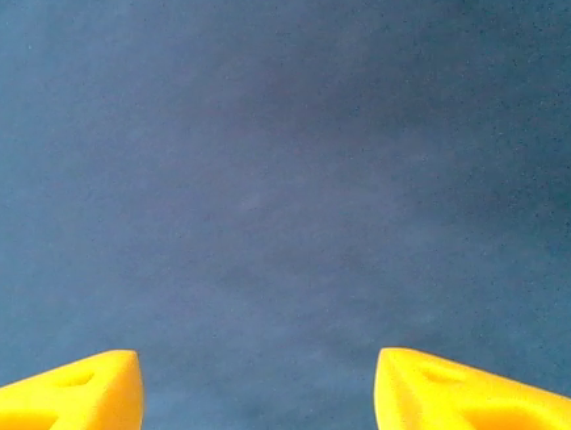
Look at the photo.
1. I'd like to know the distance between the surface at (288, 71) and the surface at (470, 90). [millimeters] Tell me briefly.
Best guess: 45 mm.
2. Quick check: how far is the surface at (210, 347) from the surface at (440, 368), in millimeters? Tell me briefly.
Roughly 94 mm.
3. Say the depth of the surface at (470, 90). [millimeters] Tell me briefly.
117 mm.
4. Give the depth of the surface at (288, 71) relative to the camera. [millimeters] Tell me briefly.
That's 134 mm.
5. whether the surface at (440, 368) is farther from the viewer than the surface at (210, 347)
nope
